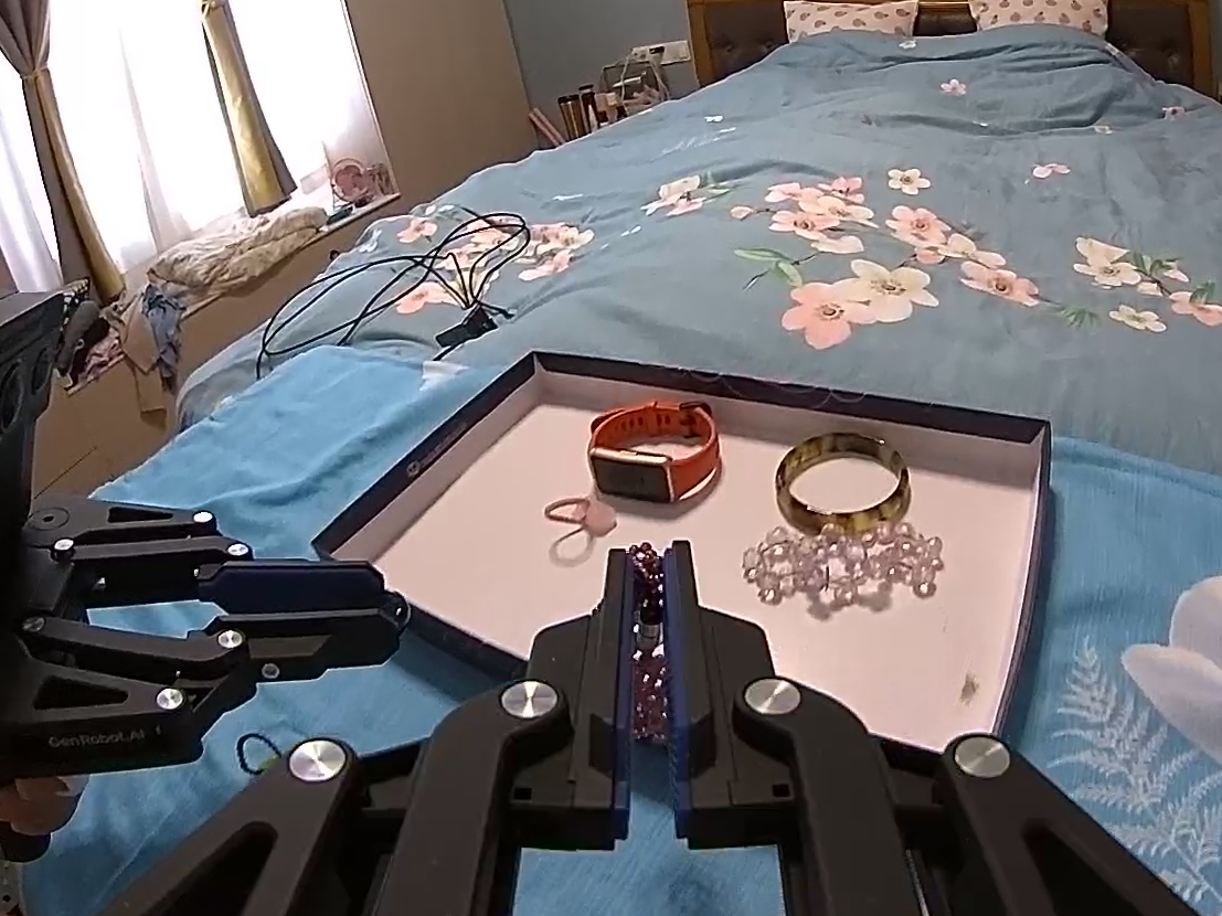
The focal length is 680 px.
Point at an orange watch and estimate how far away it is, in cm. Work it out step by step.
Pixel: (623, 472)
Endpoints: (587, 452), (720, 452)
Apparent size = 720 - 587 = 133 px
True size ~ 6.3 cm
Depth = focal length * true size / apparent size = 680 * 6.3 / 133 = 32.2 cm
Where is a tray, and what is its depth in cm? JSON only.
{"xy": [457, 532], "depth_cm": 33.4}
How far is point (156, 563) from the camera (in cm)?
17.3
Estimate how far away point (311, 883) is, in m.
0.05
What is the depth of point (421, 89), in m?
2.41
